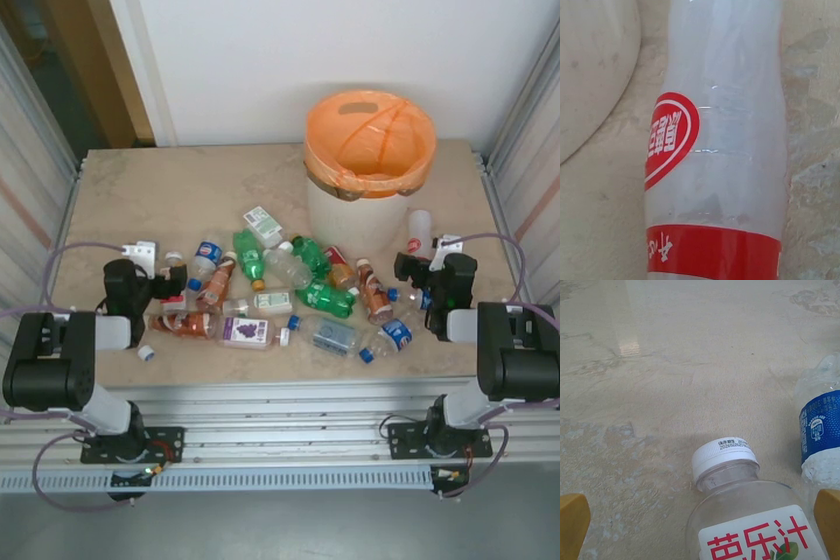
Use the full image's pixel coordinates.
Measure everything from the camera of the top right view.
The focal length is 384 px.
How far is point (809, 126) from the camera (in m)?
0.18
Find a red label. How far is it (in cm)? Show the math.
Position in the image: (713, 254)
Edge pixels: (647, 245), (778, 262)
Apparent span = √((778 − 647)² + (262 − 245)²) = 132 px
Real span ≈ 4.2 cm
Depth = focal length × real span ÷ apparent span = 384 × 4.2 ÷ 132 = 12.2 cm
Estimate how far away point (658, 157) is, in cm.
13.3
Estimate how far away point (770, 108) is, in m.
0.14
